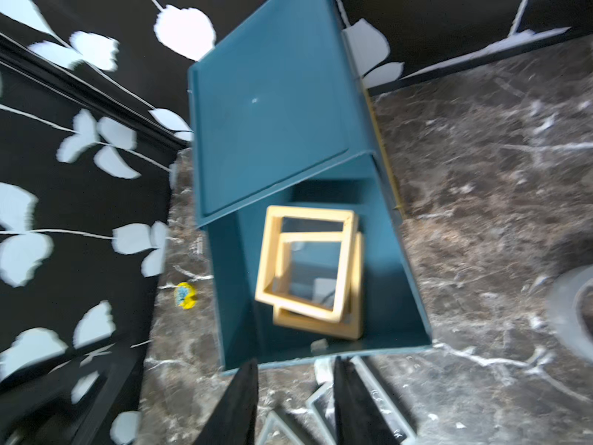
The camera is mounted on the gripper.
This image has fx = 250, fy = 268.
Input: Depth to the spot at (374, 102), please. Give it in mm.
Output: Roughly 434 millimetres
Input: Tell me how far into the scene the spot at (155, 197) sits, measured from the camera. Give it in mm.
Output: Roughly 664 millimetres
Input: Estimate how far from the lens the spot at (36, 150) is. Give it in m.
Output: Roughly 0.469 metres
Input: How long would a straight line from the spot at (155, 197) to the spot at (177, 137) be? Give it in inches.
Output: Roughly 6.7 inches
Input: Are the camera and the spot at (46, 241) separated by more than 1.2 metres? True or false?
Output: False
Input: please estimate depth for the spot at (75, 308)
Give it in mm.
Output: Roughly 511 millimetres
